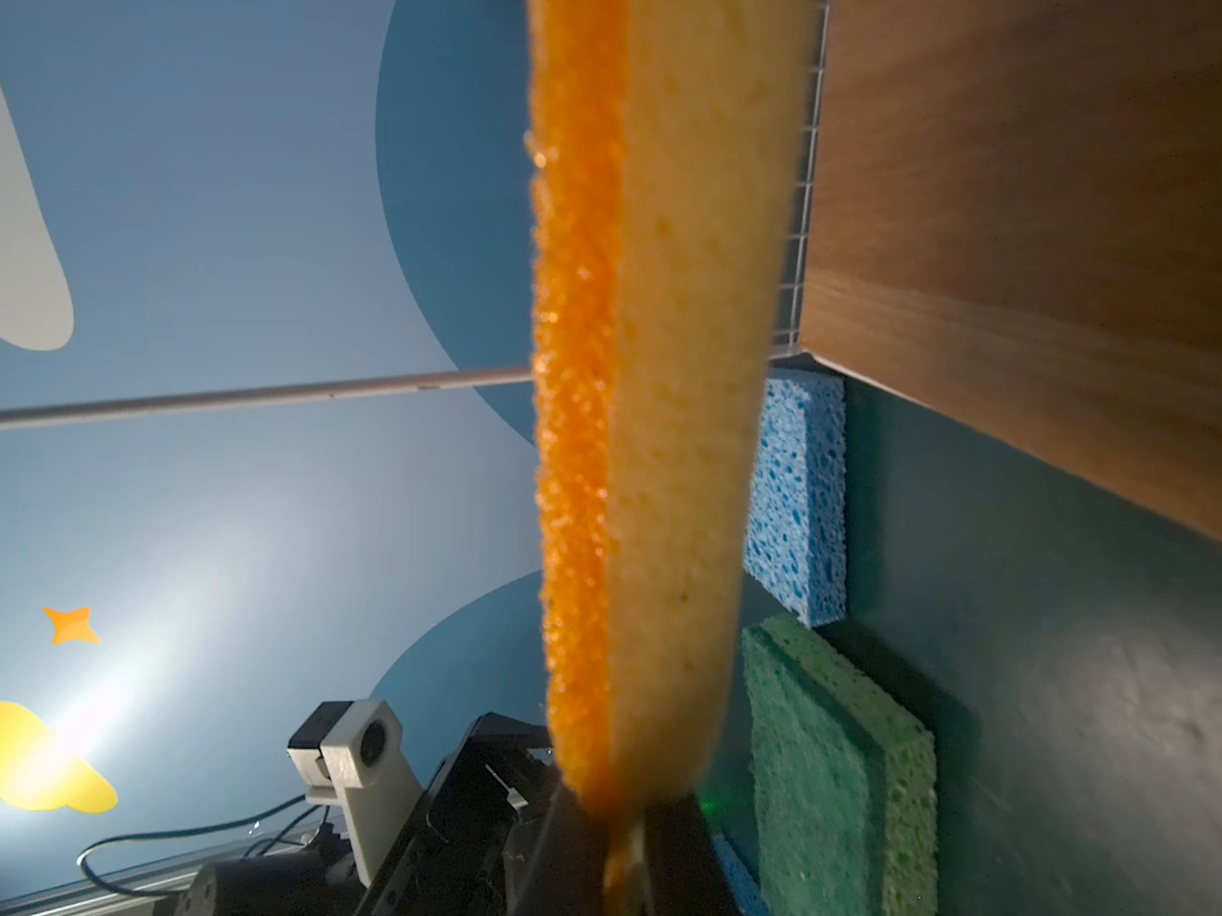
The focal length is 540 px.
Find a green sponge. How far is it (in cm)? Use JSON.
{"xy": [840, 747], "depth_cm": 14.9}
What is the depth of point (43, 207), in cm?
50.9
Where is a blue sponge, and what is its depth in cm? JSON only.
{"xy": [797, 560], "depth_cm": 17.2}
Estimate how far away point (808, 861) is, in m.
0.179
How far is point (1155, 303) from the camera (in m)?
0.072
